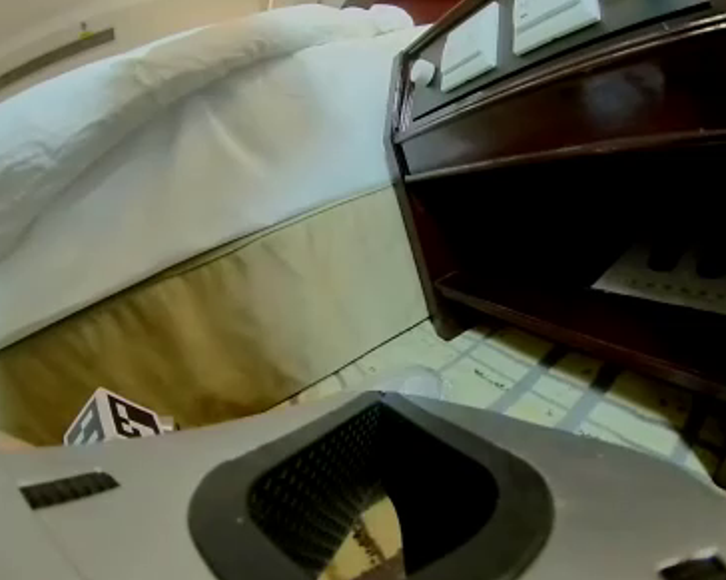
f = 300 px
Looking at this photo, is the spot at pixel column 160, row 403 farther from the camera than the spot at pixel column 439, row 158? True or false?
True.
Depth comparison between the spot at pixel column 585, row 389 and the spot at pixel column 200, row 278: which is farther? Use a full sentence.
Ranking the spot at pixel column 585, row 389 and the spot at pixel column 200, row 278 by depth, the farther comes out as the spot at pixel column 200, row 278.
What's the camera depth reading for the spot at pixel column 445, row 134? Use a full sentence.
The spot at pixel column 445, row 134 lies at roughly 32.5 centimeters from the camera.
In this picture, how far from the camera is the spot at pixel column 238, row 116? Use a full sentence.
By my estimate, the spot at pixel column 238, row 116 is 38.3 centimeters from the camera.
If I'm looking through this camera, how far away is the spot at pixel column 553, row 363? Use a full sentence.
The z-distance from the camera to the spot at pixel column 553, row 363 is 39.3 centimeters.
